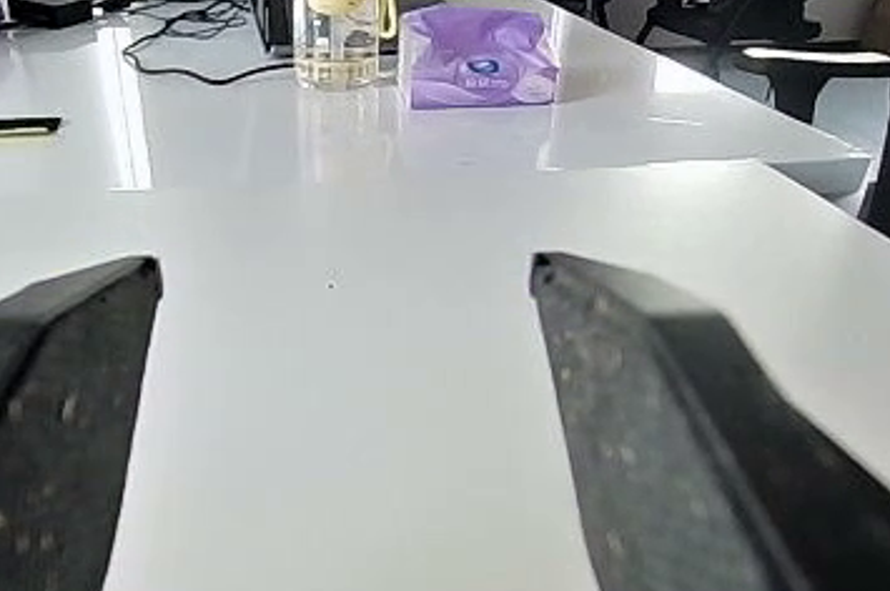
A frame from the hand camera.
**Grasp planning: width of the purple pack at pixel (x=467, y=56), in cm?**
8

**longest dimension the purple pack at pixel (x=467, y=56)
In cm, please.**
12

